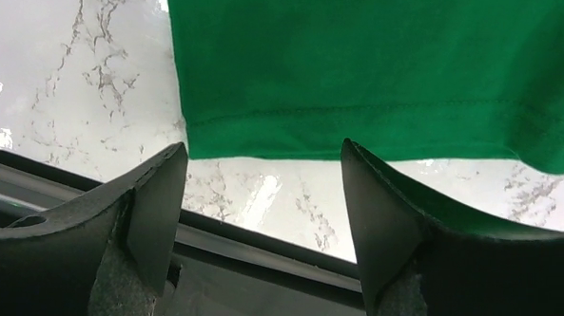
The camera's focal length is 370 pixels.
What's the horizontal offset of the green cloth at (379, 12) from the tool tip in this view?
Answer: Just about 4.4 centimetres to the right.
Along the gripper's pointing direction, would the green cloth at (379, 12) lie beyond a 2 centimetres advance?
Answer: Yes
